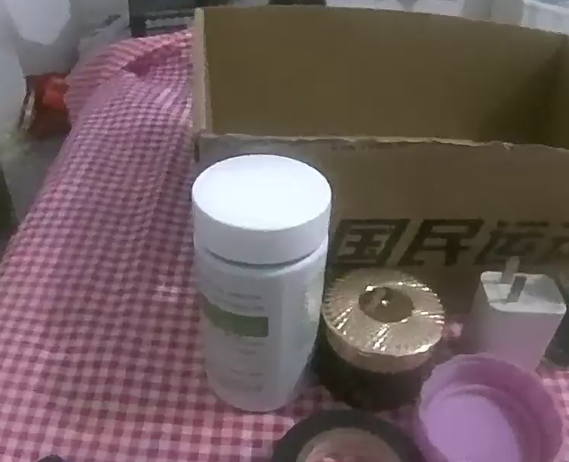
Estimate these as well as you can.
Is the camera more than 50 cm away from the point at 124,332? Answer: no
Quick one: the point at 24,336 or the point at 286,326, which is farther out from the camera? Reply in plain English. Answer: Out of the point at 286,326 and the point at 24,336, the one further from the camera is the point at 24,336.
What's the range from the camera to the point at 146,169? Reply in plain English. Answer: The point at 146,169 is at a depth of 41.5 cm.
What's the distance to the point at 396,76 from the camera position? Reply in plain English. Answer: The distance from the camera to the point at 396,76 comes out to 43.8 cm.
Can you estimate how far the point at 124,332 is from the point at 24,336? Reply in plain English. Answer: The Euclidean distance from the point at 24,336 to the point at 124,332 measures 5.6 cm.
